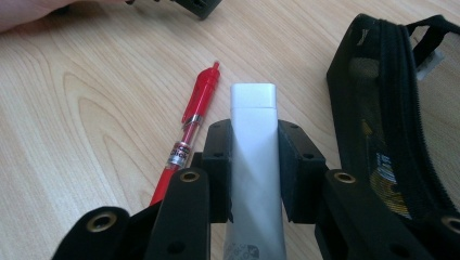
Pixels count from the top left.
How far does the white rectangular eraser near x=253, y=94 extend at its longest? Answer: Measured end to end, the white rectangular eraser near x=253, y=94 is approximately 2.0 cm.
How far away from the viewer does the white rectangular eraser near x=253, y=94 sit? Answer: The range from the camera to the white rectangular eraser near x=253, y=94 is 11.1 cm.
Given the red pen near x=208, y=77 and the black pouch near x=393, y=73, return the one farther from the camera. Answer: Of the red pen near x=208, y=77 and the black pouch near x=393, y=73, the camera is farther from the red pen.
